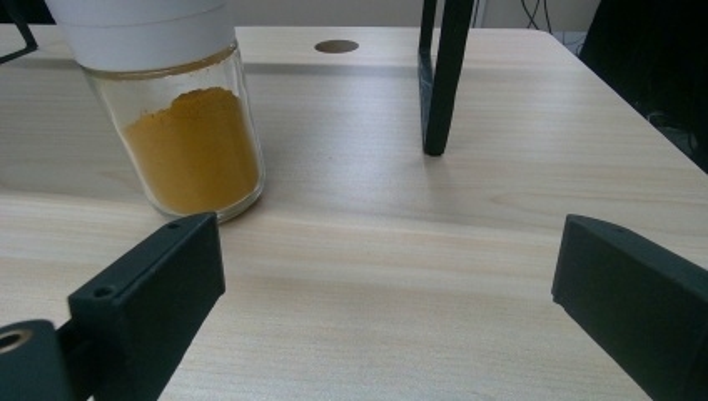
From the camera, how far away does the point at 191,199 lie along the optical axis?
0.541ft

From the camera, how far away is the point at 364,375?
0.123 metres

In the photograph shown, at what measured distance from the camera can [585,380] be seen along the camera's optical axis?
4.76 inches

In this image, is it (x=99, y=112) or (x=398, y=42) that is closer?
(x=99, y=112)

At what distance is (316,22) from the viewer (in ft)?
5.356

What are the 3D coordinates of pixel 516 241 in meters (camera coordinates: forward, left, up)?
(0.170, -0.077, -0.019)

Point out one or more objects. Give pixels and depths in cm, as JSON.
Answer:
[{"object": "white-lidded jar", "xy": [179, 126], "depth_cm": 14.5}]

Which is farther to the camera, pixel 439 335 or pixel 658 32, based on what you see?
pixel 658 32

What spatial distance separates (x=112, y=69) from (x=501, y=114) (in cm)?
24.2

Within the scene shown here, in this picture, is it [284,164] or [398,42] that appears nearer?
[284,164]

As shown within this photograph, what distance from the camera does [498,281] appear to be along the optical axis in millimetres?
152

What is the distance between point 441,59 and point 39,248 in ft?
0.702

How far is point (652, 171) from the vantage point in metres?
0.212

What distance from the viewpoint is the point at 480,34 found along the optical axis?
0.431 m

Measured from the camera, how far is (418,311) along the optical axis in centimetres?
14.2

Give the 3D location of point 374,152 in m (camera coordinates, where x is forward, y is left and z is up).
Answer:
(0.231, -0.013, 0.030)

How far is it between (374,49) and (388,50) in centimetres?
1.6

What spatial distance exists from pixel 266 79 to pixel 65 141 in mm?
158
